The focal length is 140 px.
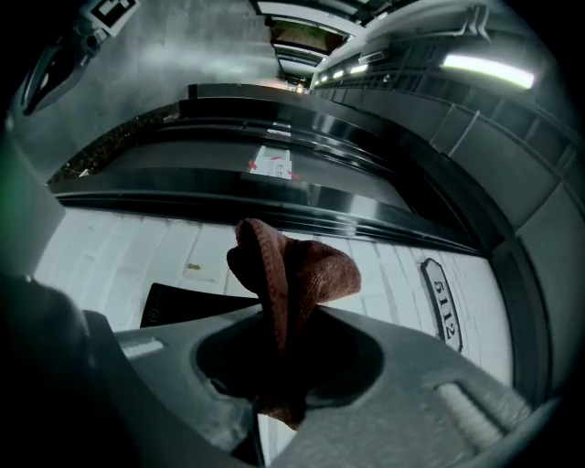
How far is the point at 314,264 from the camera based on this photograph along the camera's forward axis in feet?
0.319

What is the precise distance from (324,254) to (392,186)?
1417 millimetres

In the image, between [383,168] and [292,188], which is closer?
[292,188]

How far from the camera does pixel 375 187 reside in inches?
36.58

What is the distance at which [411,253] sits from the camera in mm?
278

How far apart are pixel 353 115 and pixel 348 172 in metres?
1.741

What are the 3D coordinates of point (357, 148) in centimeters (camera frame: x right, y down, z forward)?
(63.6, -82.8, 116.1)

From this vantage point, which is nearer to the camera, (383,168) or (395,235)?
(395,235)

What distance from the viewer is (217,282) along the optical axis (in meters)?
0.157

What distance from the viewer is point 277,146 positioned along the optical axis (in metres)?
0.968

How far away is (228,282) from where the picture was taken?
161mm

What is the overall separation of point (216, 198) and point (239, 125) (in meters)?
1.166

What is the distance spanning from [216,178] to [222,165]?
0.592m

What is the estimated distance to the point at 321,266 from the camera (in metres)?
0.095

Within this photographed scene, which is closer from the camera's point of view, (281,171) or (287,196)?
(287,196)

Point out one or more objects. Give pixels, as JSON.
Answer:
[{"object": "reddish cloth", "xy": [293, 266]}]

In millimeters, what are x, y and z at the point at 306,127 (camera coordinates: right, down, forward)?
(200, -1537, 1725)

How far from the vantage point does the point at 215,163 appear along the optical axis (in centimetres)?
67.8
